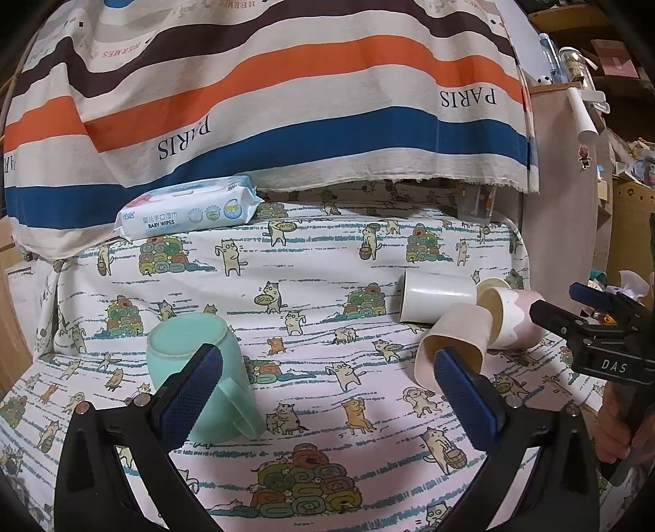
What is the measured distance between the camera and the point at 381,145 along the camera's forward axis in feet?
1.057

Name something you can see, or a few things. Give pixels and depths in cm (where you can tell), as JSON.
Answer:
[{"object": "striped hanging cloth", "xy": [287, 90], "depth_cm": 30.7}, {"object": "pink-and-white cup", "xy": [509, 321], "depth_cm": 24.0}, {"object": "white cup", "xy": [436, 297], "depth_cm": 33.1}, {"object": "mint green mug", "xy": [187, 333], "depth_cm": 17.5}, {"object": "beige cup", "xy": [454, 341]}]

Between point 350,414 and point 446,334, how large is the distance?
4.63 inches

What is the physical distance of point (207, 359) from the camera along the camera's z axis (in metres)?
0.096

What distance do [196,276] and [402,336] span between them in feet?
0.970

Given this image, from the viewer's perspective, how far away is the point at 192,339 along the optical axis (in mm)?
168

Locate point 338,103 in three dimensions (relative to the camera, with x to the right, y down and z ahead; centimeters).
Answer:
(1.9, -25.9, 32.1)

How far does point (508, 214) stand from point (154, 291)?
725 millimetres

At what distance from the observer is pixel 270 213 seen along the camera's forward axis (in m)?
0.409

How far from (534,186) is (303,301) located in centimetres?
52.1

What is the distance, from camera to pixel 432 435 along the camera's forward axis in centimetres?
17.1

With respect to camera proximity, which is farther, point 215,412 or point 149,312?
point 149,312

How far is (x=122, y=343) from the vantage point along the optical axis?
0.285 metres

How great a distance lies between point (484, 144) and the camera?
331 mm

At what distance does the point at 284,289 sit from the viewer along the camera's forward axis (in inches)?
13.88

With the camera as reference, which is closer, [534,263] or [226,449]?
[226,449]

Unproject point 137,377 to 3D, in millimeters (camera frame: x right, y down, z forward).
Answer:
(-233, 128, 227)

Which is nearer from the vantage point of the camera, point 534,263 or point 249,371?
point 249,371
